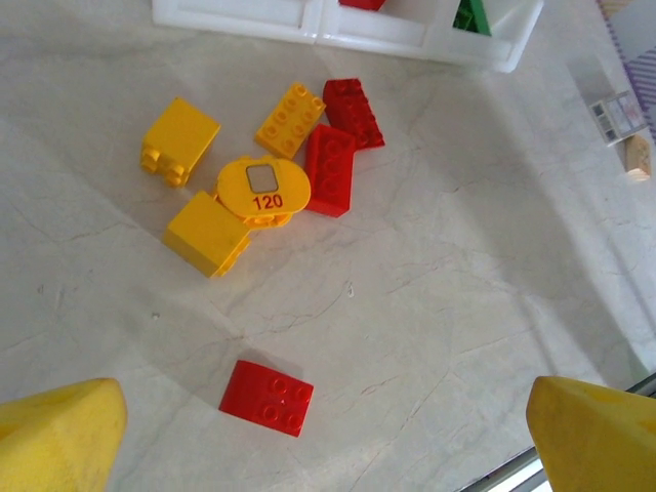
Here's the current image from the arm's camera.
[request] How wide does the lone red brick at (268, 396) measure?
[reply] 31 millimetres, roughly.
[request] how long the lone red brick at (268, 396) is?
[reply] Probably 50 millimetres.
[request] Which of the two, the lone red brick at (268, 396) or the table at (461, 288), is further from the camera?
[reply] Looks like the table.
